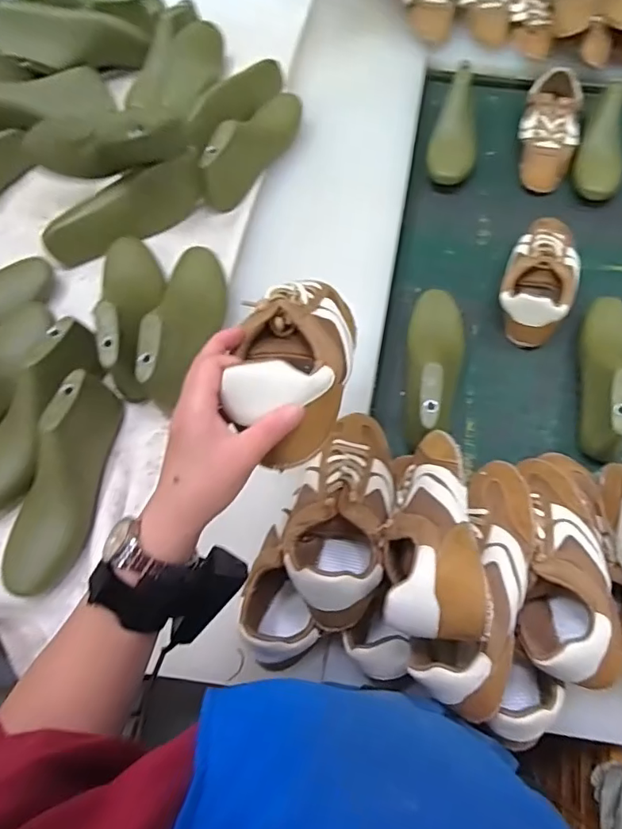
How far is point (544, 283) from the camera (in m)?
0.74
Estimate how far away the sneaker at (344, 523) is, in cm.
53.9
